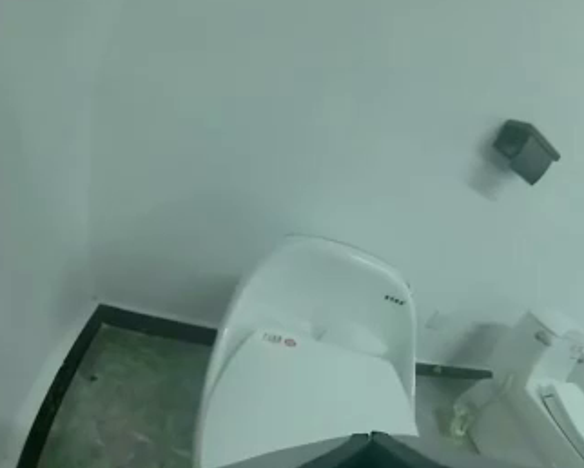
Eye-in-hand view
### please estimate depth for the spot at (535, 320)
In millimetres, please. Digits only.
732

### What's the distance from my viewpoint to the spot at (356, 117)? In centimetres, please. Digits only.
68.8

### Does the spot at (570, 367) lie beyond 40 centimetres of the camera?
yep

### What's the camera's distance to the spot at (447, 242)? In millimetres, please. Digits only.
835

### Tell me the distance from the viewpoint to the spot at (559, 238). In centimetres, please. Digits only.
81.7

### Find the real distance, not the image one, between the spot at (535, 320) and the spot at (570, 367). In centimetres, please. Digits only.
41.9

